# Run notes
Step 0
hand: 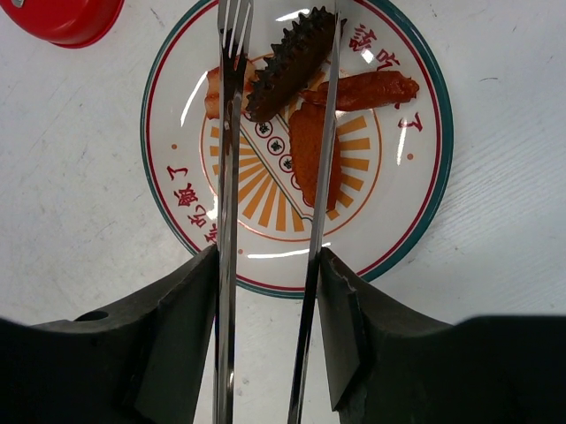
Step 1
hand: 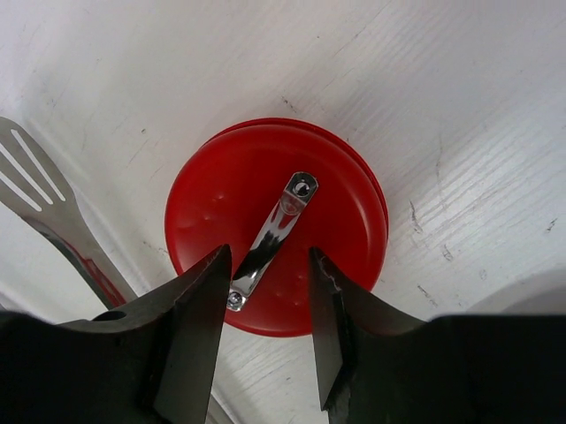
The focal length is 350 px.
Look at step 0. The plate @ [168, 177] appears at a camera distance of 25.1 centimetres.
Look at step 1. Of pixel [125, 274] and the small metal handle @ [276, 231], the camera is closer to the small metal handle @ [276, 231].
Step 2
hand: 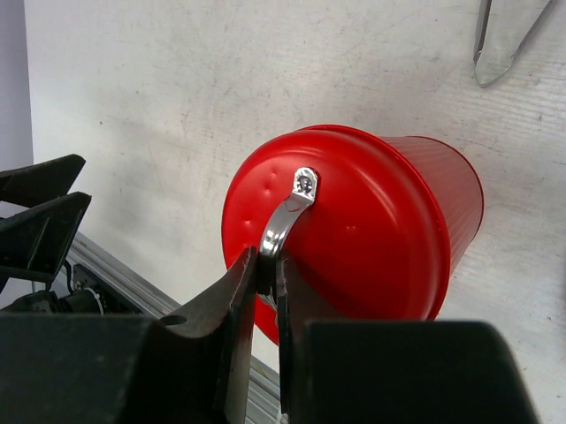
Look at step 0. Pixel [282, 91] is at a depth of 20.6 centimetres.
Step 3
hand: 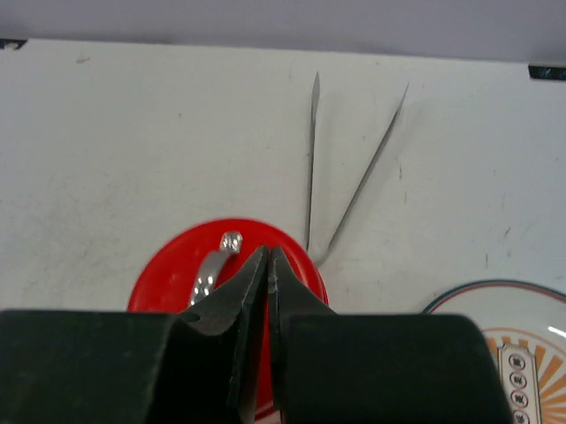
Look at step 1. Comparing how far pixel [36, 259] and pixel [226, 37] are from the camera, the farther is pixel [36, 259].
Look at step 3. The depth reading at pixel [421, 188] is 39.6 centimetres.
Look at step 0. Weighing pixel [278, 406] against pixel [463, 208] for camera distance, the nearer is pixel [463, 208].
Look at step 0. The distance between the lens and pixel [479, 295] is 22.5 centimetres.
